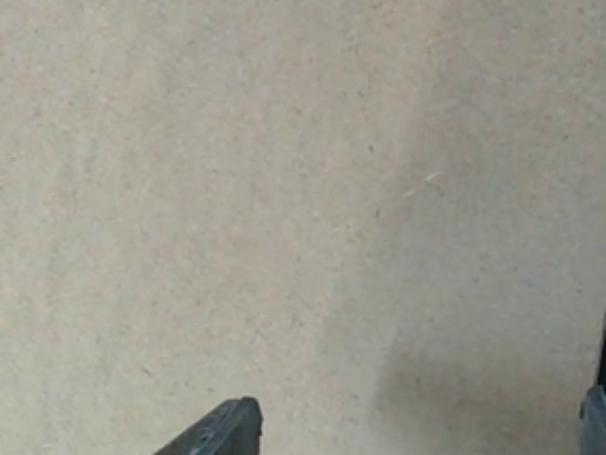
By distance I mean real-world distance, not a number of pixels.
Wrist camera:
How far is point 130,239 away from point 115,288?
1.2 cm.
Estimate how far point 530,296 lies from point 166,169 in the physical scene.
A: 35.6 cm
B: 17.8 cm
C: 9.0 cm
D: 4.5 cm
C: 9.0 cm
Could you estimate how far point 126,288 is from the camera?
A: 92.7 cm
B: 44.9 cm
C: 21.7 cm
C: 21.7 cm
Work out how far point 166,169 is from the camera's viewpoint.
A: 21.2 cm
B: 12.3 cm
A: 21.2 cm
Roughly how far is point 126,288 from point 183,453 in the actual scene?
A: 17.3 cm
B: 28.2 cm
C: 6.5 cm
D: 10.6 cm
D: 10.6 cm
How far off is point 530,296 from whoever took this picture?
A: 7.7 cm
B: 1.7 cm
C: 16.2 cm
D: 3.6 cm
C: 16.2 cm
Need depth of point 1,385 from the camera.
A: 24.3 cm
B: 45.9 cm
A: 24.3 cm
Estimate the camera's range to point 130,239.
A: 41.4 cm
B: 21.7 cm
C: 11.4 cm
B: 21.7 cm
